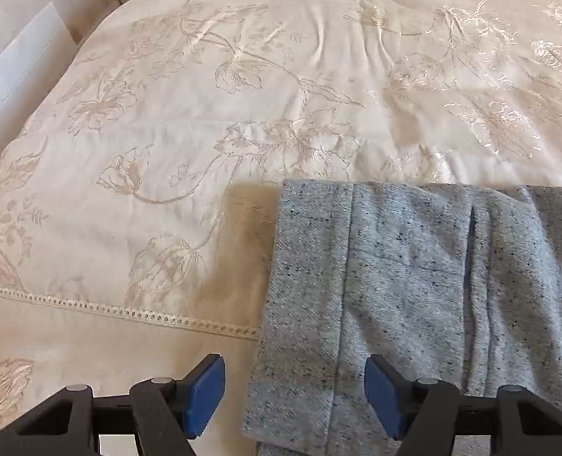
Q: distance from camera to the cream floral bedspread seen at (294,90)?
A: approx. 29.1 cm
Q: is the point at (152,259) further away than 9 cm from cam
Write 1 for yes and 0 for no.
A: 1
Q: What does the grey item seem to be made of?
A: Soft knitted fabric
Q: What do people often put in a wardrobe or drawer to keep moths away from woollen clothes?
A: Cedar wood or lavender
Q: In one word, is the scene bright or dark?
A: Bright
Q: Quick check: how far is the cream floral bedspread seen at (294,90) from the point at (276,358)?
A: approx. 20.5 cm
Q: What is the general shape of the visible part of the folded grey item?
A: It is roughly rectangular, with a slightly rounded corner.
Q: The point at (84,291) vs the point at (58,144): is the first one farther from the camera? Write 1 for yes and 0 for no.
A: 0
